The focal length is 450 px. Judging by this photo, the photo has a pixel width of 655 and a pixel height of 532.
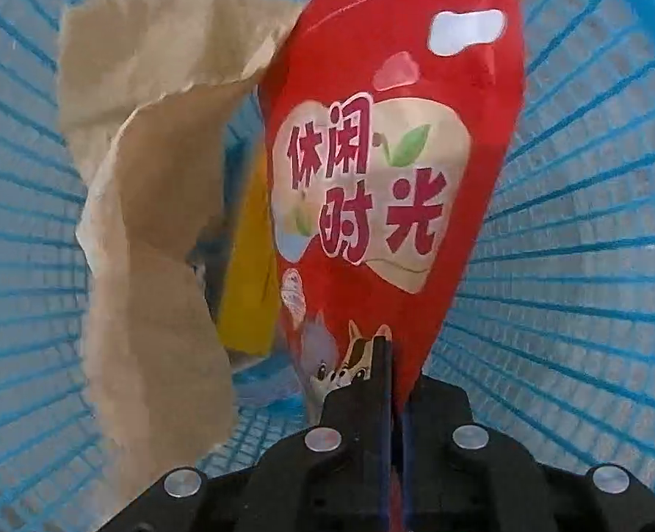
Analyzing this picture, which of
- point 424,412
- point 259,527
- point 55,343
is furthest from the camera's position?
point 55,343

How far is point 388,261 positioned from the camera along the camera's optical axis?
0.10 meters

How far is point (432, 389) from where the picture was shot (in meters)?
0.09

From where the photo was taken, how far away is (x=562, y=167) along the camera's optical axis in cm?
13.4

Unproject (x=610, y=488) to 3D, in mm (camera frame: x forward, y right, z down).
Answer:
(55, 43, 36)

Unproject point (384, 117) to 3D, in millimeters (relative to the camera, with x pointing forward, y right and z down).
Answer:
(88, 11, -30)

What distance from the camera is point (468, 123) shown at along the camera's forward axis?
0.239ft

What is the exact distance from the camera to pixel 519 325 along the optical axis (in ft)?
0.53

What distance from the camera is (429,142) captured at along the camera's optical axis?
8.0cm

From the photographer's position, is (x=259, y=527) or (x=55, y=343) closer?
(x=259, y=527)

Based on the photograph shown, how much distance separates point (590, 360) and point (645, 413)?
0.099 ft

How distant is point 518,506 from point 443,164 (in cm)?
5.9

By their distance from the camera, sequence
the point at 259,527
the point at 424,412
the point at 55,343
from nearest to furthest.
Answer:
the point at 259,527 < the point at 424,412 < the point at 55,343

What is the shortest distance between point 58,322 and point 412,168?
165mm

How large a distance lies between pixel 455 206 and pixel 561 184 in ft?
0.27

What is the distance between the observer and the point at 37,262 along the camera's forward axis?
0.529ft

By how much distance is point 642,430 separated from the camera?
9.3cm

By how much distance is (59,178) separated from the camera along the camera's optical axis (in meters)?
0.17

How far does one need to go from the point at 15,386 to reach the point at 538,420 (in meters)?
0.19

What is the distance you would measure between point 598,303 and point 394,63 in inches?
3.85

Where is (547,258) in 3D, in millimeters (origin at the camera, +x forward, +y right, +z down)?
(149, 79, -2)
